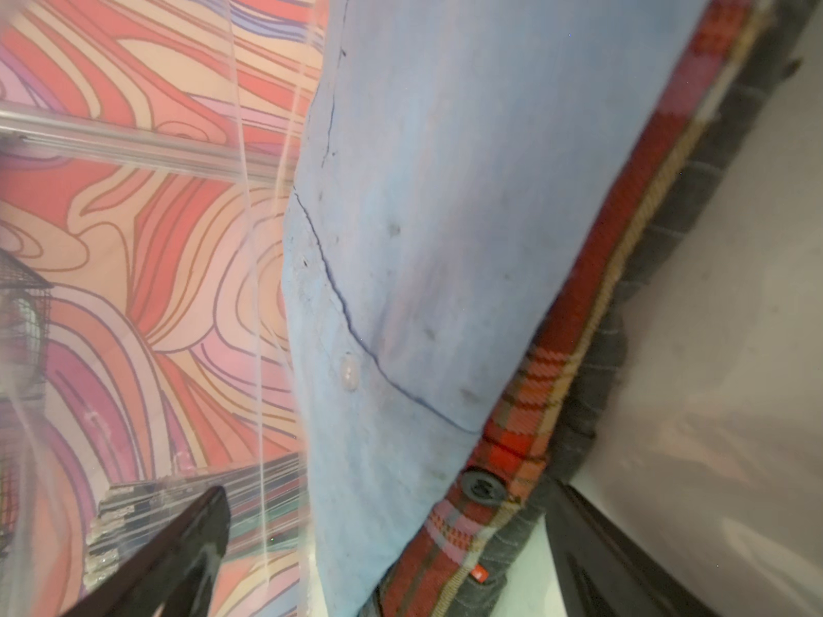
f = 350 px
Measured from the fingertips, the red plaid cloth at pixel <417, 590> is 0.045 metres away.
